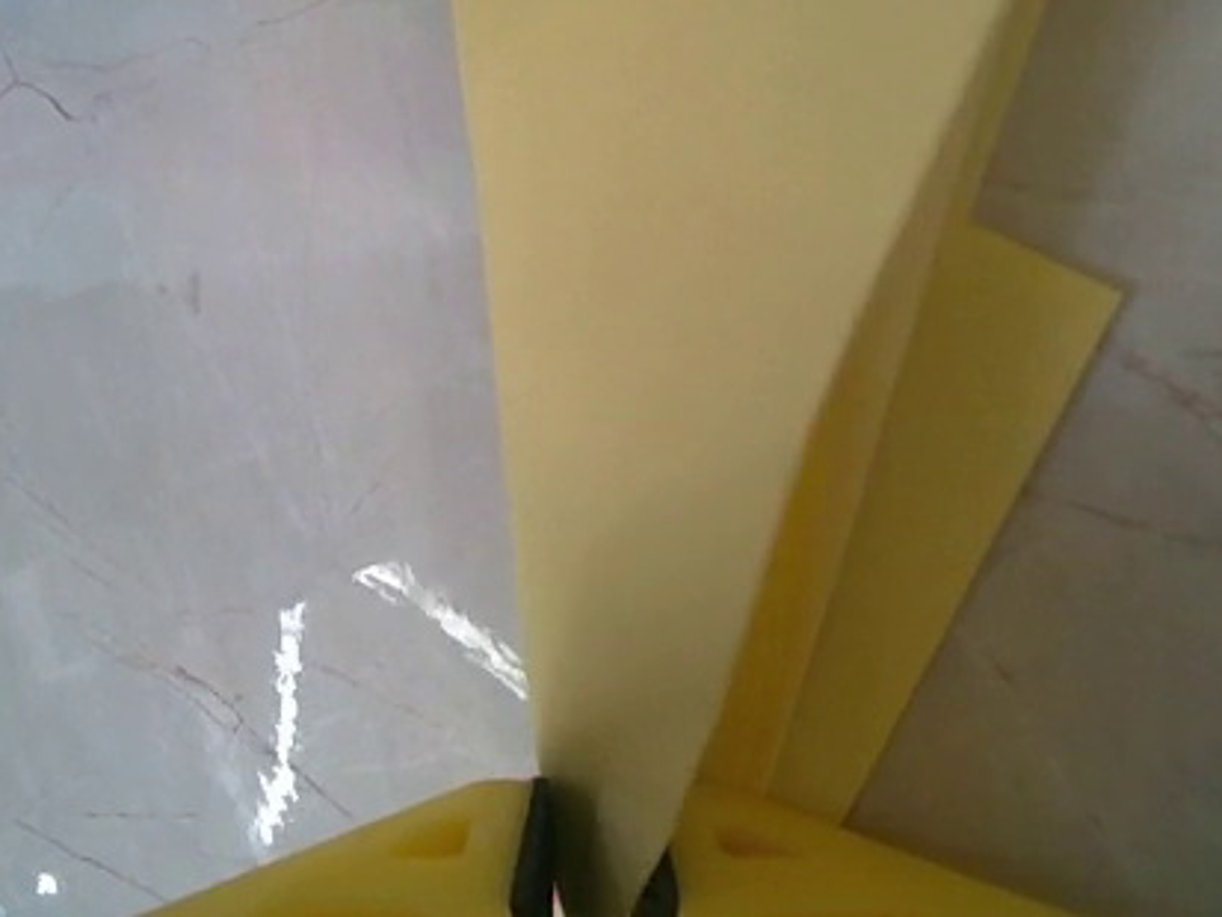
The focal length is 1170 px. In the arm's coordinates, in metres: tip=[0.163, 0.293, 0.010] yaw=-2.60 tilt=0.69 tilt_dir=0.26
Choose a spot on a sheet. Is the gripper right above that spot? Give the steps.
Sheet: pixel (738, 131)
Going straight down, the gripper lands at: (593, 838)
Error right in the picture ≈ 0.011 m
Error up in the picture ≈ 0.055 m
Picture right, in the arm's axes = (cos(yaw), sin(yaw)) = (cos(-2.60), sin(-2.60)) = (-0.857, -0.516)
Picture up, in the arm's axes = (-sin(yaw), cos(yaw)) = (0.516, -0.857)
Move = error right × picture right + error up × picture up = 0.011 × (-0.857, -0.516) + 0.055 × (0.516, -0.857) = (0.019, -0.053) m
Goal = tip + move = (0.163, 0.293) + (0.019, -0.053) = (0.182, 0.240) m
Length of the move = √(0.019² + (-0.053)²) = 0.056 m
Lined up (within 0.02 m)? 0.056 ≥ 0.02, so no
